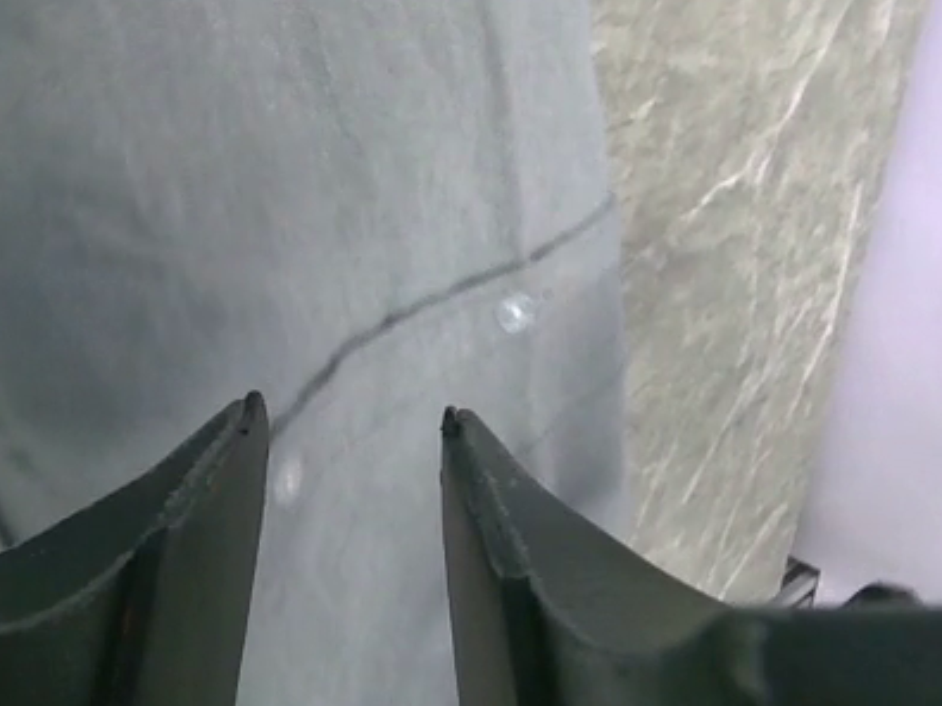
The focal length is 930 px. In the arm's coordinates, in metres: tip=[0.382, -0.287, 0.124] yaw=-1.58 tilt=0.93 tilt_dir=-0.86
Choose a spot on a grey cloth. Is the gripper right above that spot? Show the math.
Grey cloth: at (198, 129)
Where the gripper would land: (113, 311)
Offset right in the image ~ 0.023 m
Offset up in the image ~ 0.037 m
Image right, in the arm's axes = (cos(yaw), sin(yaw)) = (cos(-1.58), sin(-1.58)) = (-0.009, -1.000)
Image up, in the arm's axes = (-sin(yaw), cos(yaw)) = (1.000, -0.009)
Move = offset right * image right + offset up * image up = 0.023 * (-0.009, -1.000) + 0.037 * (1.000, -0.009) = (0.037, -0.023) m
Goal = tip + move = (0.382, -0.287) + (0.037, -0.023) = (0.419, -0.310) m
Distance to move = sqrt(0.037**2 + (-0.023)**2) = 0.044 m
Lined up (within 0.02 m)? 0.044 >= 0.02, so no
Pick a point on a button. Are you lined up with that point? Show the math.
Button: at (517, 312)
Where the gripper would land: (113, 311)
Offset right in the image ~ 0.116 m
Offset up in the image ~ -0.022 m
Image right, in the arm's axes = (cos(yaw), sin(yaw)) = (cos(-1.58), sin(-1.58)) = (-0.009, -1.000)
Image up, in the arm's axes = (-sin(yaw), cos(yaw)) = (1.000, -0.009)
Move = offset right * image right + offset up * image up = 0.116 * (-0.009, -1.000) + (-0.022) * (1.000, -0.009) = (-0.023, -0.116) m
Goal = tip + move = (0.382, -0.287) + (-0.023, -0.116) = (0.359, -0.403) m
Distance to move = sqrt((-0.023)**2 + (-0.116)**2) = 0.118 m
Lined up (within 0.02 m)? 0.118 >= 0.02, so no
